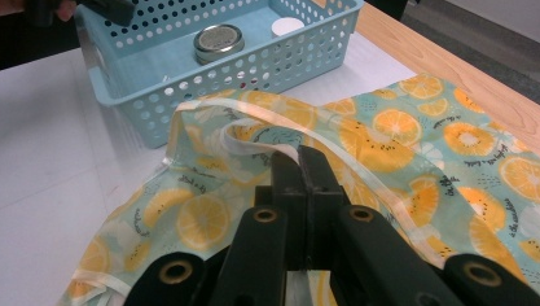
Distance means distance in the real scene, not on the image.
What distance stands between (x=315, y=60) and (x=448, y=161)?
181 mm

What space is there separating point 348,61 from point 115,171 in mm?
319

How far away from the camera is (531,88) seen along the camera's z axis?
3.938ft

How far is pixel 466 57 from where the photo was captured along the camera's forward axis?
1.35 meters

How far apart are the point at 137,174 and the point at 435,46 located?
0.45 m

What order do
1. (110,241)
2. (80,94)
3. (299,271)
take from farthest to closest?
(80,94), (110,241), (299,271)

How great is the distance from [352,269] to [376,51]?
0.40 metres

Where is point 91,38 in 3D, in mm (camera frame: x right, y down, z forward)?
(-197, -127, 309)

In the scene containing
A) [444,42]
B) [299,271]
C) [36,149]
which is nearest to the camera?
[299,271]

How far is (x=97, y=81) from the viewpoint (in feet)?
0.85

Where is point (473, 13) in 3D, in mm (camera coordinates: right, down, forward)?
(1035, -709, 1422)

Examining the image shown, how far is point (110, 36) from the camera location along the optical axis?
1.276ft

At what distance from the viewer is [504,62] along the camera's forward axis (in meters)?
1.31

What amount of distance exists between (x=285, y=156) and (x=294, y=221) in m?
0.04

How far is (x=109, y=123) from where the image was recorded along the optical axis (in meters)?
0.34

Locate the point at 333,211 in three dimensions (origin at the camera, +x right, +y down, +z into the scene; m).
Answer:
(0.018, 0.016, 0.078)

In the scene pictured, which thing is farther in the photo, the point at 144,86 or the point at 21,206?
the point at 144,86

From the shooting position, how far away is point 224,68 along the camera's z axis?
0.28 m

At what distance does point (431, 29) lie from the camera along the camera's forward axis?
59.11 inches

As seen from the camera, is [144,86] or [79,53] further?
[79,53]

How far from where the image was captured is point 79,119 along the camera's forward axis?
1.142ft

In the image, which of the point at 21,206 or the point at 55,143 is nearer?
the point at 21,206

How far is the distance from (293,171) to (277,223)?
0.095 feet
